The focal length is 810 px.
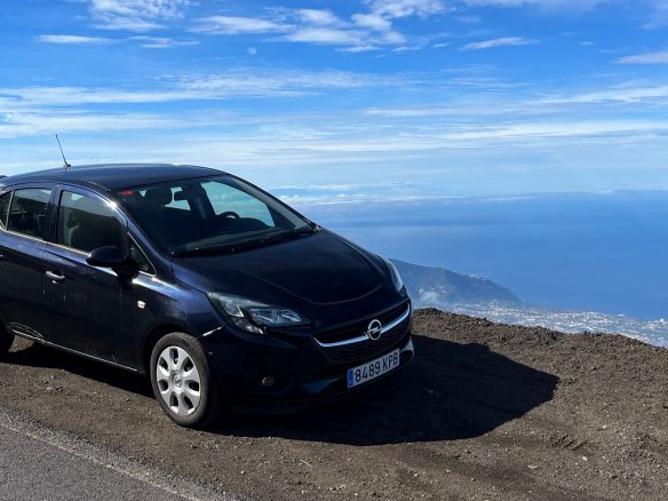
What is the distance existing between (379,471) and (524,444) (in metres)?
1.00

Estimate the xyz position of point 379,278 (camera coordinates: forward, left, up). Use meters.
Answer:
(5.65, -0.32, -0.20)

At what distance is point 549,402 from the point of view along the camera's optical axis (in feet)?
18.9

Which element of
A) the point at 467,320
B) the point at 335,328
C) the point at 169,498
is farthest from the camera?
the point at 467,320

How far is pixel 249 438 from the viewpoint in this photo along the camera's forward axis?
5.08 m

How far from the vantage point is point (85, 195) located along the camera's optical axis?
19.9ft

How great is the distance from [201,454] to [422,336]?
129 inches

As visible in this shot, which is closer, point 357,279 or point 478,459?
point 478,459

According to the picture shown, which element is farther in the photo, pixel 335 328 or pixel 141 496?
pixel 335 328

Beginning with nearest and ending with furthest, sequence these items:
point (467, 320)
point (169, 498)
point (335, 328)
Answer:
point (169, 498)
point (335, 328)
point (467, 320)

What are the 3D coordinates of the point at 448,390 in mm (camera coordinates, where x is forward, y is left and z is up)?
(6009, -855, -1044)

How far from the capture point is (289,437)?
5115 millimetres

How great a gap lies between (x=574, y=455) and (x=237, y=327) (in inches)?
84.1

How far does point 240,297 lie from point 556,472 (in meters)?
2.11

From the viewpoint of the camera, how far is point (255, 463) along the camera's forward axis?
464 centimetres

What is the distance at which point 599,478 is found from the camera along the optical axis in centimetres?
433

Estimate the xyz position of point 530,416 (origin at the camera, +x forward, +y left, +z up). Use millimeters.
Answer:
(5416, -1315, -1116)

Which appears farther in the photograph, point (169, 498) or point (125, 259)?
point (125, 259)

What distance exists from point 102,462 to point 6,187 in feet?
10.3

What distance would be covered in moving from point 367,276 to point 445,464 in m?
1.51

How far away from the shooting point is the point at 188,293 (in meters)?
5.14

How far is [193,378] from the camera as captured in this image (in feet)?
16.9

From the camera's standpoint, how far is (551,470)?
4.46m
